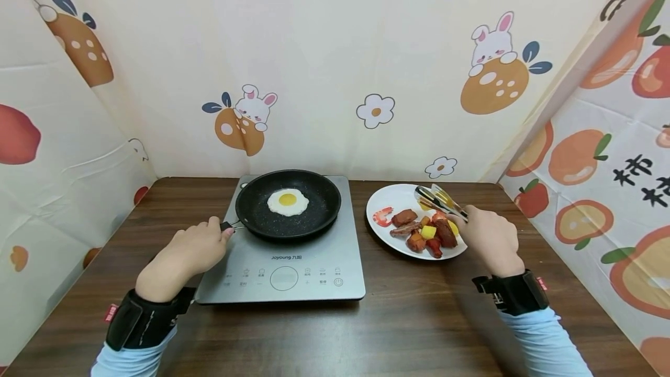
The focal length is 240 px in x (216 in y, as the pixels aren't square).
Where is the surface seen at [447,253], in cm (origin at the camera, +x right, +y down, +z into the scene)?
(23.6, 15.0, 51.0)

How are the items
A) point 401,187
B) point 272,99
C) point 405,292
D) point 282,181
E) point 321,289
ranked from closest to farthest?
point 321,289, point 405,292, point 272,99, point 282,181, point 401,187

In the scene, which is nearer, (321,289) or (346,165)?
(321,289)

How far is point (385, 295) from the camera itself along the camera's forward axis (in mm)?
465

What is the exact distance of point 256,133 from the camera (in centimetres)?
56.3

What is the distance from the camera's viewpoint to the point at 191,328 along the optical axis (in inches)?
15.74

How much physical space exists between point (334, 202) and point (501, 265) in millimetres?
310

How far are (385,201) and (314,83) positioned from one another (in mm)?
346

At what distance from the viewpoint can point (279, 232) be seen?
490 millimetres

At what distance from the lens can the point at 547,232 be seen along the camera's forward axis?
597mm

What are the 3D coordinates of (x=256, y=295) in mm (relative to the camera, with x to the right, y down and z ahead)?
(-129, 194, 400)

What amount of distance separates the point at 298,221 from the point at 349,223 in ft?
0.361

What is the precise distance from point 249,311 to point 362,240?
0.909ft

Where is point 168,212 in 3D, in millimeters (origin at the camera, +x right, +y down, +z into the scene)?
(-398, 62, 581)

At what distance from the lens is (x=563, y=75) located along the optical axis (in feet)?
1.621

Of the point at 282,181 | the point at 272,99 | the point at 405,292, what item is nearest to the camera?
the point at 405,292

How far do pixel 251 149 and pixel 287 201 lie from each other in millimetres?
178

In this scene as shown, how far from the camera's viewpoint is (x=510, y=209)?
2.233 feet

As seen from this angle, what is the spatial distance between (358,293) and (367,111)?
1.337 feet

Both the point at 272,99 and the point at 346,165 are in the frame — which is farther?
the point at 346,165

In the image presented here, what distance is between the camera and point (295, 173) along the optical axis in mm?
591

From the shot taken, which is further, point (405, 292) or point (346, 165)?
point (346, 165)

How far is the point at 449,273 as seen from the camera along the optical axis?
50.7 centimetres
